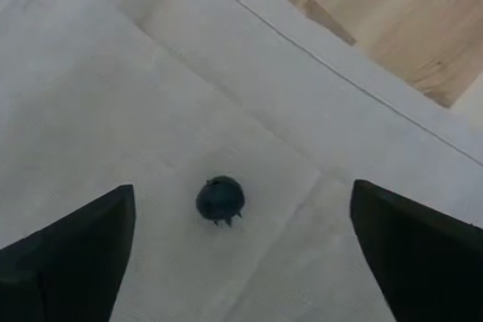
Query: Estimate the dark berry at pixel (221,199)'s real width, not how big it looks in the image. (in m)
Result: approximately 0.016 meters
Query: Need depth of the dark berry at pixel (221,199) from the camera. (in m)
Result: approximately 0.119 meters
